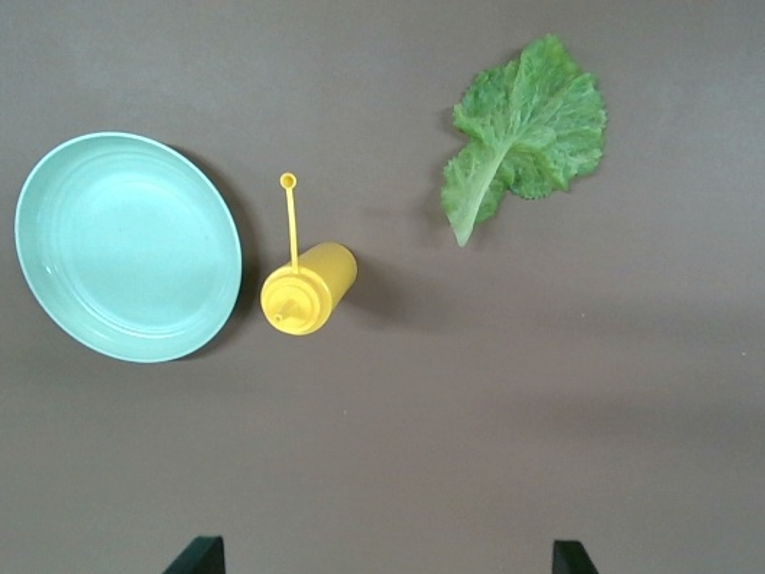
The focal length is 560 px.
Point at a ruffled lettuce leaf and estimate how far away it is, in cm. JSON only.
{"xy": [528, 130], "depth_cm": 44.8}
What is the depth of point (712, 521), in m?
0.568
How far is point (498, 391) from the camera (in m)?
0.535
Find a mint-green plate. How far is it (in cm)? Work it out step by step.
Pixel: (127, 246)
Edge pixels: (41, 159), (216, 334)
Apparent span = √((216 − 41)² + (334 − 159)²) = 247 px
Actual span ≈ 20.1 cm
Distance from the camera = focal length × actual span ÷ apparent span = 560 × 20.1 ÷ 247 = 45.6 cm
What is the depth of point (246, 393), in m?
0.545
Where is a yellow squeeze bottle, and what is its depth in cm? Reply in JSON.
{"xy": [310, 287], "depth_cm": 36.3}
